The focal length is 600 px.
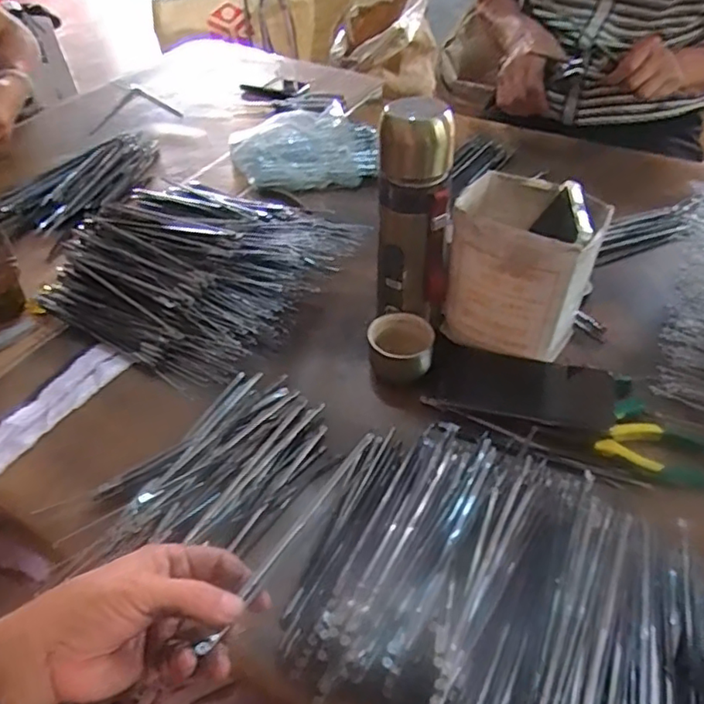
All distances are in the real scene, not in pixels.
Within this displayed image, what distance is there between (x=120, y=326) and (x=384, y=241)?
298 millimetres

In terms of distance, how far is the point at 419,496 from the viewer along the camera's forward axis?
478 millimetres

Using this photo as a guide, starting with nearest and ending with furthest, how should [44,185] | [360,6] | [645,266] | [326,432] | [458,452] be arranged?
[458,452] → [326,432] → [645,266] → [44,185] → [360,6]

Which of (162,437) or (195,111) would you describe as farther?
(195,111)

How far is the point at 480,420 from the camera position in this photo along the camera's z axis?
0.557m

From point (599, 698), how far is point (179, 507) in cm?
32.5

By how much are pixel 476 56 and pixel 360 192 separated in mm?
881

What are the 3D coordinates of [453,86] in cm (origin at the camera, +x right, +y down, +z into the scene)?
(23.3, -61.0, 137.5)

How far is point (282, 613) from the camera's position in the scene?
0.438 metres

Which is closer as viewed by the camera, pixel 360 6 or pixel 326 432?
pixel 326 432

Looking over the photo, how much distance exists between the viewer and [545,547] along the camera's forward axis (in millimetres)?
434

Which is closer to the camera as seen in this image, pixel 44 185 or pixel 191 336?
pixel 191 336

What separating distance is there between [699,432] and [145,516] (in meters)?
0.485

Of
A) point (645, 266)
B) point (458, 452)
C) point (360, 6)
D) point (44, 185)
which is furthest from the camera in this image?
point (360, 6)

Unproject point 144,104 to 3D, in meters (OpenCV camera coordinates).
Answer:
(-0.381, -0.453, 1.098)

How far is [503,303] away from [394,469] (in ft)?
0.615

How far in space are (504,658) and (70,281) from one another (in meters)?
0.584

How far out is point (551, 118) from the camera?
3.275ft

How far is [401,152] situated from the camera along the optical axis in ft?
1.638

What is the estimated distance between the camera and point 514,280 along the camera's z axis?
540 mm

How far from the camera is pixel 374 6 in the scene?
1.580m

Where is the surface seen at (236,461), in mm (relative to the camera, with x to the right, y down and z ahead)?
(-101, 95, 522)

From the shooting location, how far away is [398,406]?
585 mm
